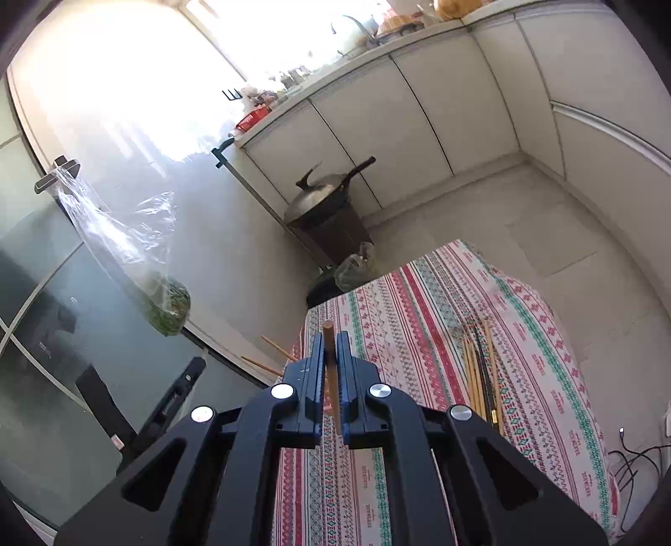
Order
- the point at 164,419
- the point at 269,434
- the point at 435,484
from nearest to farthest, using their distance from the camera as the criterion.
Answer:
the point at 435,484 → the point at 269,434 → the point at 164,419

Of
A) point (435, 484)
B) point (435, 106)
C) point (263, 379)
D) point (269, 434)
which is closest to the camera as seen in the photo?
point (435, 484)

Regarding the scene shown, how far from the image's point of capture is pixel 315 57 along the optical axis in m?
1.164

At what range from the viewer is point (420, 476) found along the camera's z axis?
0.045 m

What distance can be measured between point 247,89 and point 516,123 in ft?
5.015

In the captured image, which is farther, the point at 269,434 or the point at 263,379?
the point at 263,379

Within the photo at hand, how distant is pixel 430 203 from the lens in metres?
1.183

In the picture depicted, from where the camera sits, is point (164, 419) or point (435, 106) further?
point (435, 106)

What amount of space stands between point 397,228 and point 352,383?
120.3cm

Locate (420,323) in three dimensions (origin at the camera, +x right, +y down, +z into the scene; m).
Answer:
(0.169, 0.086, 0.462)

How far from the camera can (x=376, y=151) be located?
1040mm

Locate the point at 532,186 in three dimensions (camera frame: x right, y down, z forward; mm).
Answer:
(882, -399, 821)

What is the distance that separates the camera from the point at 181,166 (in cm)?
71.9

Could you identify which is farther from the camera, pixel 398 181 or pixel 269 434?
pixel 398 181

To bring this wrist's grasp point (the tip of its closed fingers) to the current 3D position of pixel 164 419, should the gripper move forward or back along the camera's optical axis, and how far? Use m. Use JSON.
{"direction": "forward", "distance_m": 0.030}

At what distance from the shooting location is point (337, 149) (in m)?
1.052

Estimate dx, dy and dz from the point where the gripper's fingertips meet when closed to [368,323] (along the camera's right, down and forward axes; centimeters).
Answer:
(7.8, 6.1, 41.6)

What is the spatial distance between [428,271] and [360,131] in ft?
2.493

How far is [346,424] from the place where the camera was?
0.073 meters

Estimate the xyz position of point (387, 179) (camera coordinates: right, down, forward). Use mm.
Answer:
(262, -456, 1129)

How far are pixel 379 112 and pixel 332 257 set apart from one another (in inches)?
26.76

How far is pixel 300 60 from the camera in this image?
118.4 cm

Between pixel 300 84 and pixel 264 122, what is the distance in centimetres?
59.5

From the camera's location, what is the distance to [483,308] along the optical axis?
39.6 cm

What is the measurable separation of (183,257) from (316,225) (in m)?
0.532

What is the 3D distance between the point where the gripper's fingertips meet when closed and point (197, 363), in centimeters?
21.1

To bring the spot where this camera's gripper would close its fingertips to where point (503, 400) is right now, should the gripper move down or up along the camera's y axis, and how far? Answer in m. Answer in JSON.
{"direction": "down", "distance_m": 0.140}
